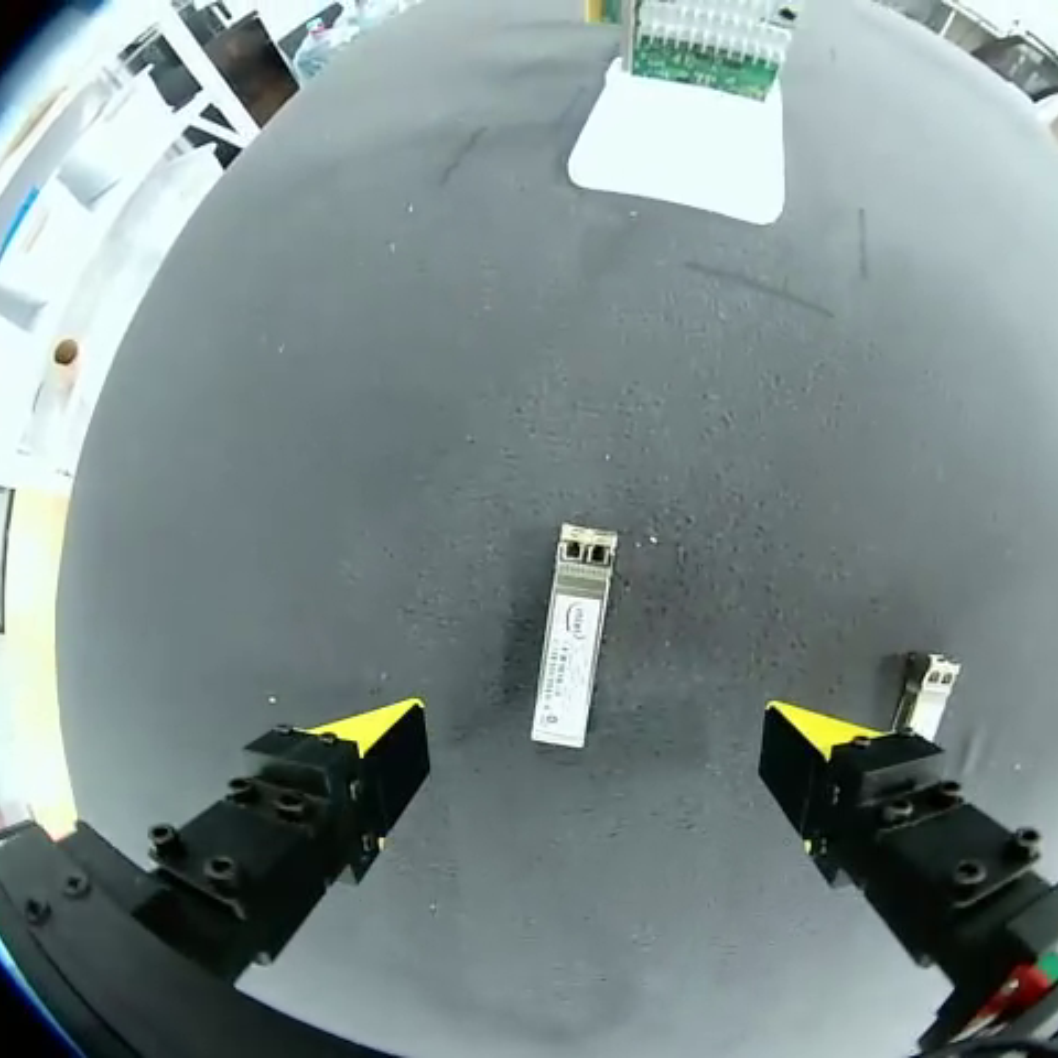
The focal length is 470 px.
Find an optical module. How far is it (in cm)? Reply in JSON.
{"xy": [571, 633], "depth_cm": 11.4}
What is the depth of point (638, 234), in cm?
13.3
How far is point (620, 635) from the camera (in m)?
0.123
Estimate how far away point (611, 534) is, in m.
0.123
